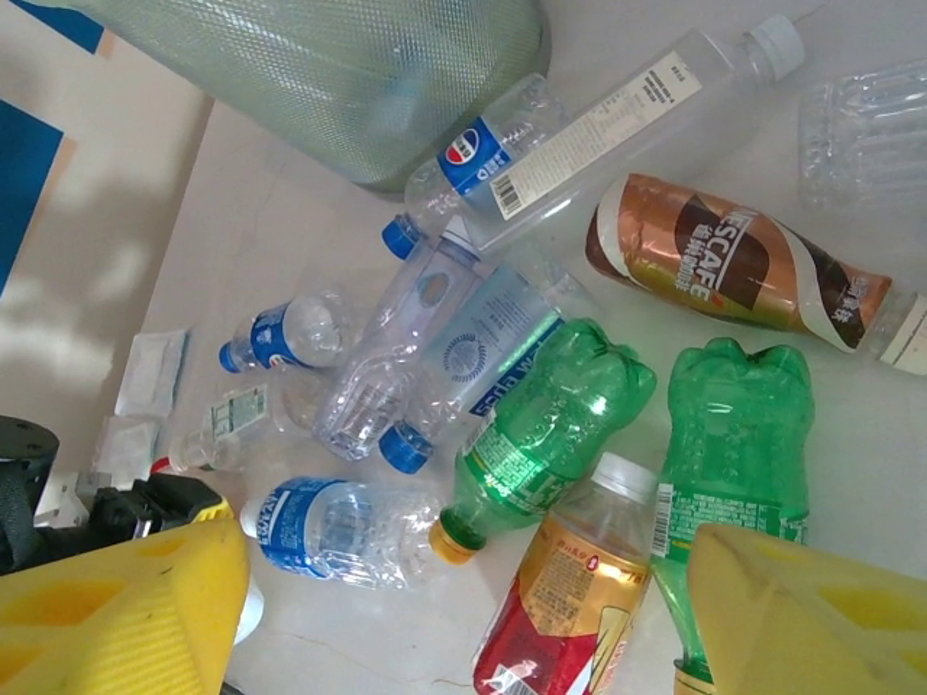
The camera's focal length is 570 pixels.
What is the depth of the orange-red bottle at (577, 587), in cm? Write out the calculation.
Physical span ≈ 5.5 cm
Endpoints: (522, 562), (633, 614)
Span in the image = √((633 − 522)² + (614 − 562)²) = 123 px
Distance = focal length × physical span ÷ span in the image = 570 × 5.5 ÷ 123 = 25.5 cm
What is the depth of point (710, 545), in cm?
8.7
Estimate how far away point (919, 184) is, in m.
0.26
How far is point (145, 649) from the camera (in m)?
0.07
